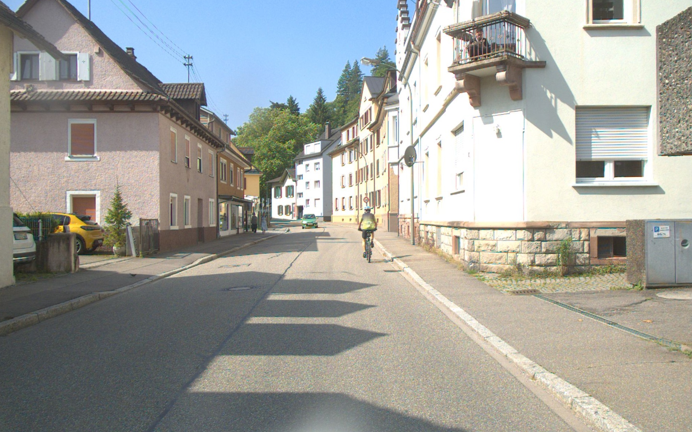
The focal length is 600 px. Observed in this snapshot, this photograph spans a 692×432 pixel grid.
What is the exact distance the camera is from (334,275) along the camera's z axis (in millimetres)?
15229

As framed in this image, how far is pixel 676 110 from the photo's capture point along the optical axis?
6.07 m

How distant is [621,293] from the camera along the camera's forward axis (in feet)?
34.1

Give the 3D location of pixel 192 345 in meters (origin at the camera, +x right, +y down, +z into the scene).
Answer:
(-1.82, 1.46, 7.10)

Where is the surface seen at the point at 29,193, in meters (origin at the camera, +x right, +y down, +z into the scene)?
(-12.13, -0.82, 23.05)

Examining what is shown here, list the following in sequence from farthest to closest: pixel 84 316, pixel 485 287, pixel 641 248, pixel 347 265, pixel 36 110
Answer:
pixel 36 110, pixel 347 265, pixel 485 287, pixel 641 248, pixel 84 316

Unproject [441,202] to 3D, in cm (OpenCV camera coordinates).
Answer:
(329, -46, 2058)

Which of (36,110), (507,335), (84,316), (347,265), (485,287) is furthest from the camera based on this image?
(36,110)

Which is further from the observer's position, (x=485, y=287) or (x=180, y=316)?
(x=485, y=287)

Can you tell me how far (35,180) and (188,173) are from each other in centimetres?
673

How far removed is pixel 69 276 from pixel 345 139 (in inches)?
2607

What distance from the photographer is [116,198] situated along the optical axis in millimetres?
21477

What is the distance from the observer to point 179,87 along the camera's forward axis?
33.6 metres

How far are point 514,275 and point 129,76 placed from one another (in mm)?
16778

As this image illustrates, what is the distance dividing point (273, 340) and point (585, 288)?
24.3 ft

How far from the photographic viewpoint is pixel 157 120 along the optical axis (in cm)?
2339

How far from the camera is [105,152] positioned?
23.3 meters

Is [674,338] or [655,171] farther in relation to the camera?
[655,171]

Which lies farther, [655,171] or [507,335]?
[655,171]

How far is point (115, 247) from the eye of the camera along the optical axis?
2144cm

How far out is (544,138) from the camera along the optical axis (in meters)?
13.9

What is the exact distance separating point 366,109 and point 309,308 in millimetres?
56210

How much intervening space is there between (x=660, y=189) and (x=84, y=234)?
18.3 meters
